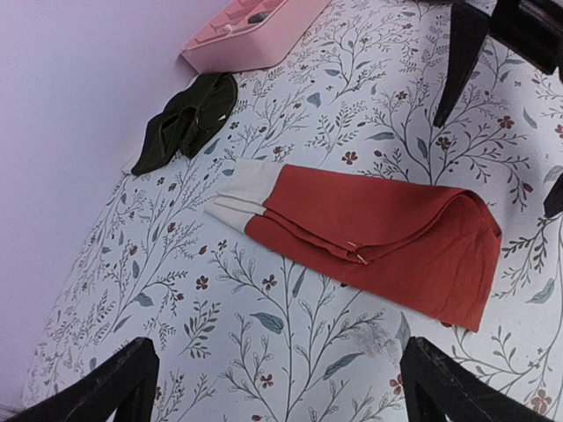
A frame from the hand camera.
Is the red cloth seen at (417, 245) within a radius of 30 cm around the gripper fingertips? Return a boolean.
true
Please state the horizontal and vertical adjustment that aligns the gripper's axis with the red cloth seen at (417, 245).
10.4 cm right, 3.0 cm down
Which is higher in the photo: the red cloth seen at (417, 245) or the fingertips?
the red cloth seen at (417, 245)
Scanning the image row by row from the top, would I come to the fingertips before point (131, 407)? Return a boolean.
true
